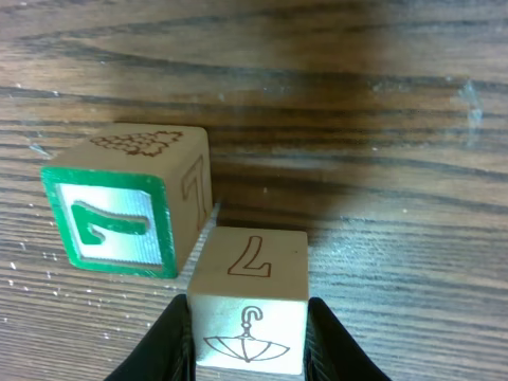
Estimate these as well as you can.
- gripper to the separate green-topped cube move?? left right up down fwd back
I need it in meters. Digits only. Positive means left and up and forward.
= 0.028, 0.042, -0.005
